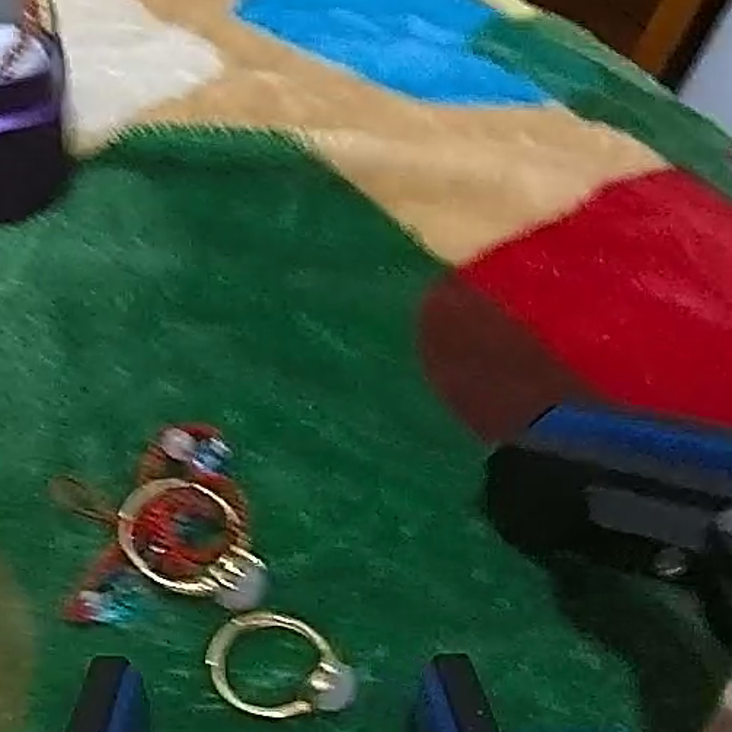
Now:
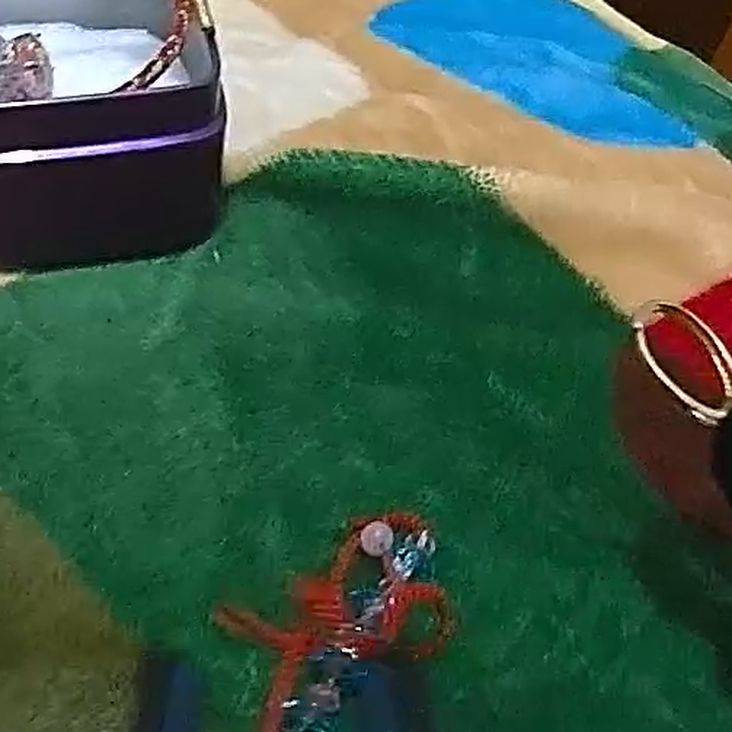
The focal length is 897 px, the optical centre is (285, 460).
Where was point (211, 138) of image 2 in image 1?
[53, 120]
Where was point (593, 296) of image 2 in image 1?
[407, 241]
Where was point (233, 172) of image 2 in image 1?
[84, 148]
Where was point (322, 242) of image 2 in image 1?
[156, 204]
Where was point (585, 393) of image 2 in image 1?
[390, 324]
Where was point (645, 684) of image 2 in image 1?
[425, 574]
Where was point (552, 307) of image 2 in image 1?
[365, 251]
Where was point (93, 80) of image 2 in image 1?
out of view
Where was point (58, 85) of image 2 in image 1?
out of view
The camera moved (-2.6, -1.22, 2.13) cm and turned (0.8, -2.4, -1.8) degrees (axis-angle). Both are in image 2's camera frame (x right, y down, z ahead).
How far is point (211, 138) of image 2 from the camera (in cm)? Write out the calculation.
In image 1: (53, 120)
Lens distortion: too large to triangulate
Depth by eye: about 15.6 cm
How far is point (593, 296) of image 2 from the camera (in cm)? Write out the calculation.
In image 1: (407, 241)
Lens distortion: too large to triangulate
Depth by eye: about 17.5 cm
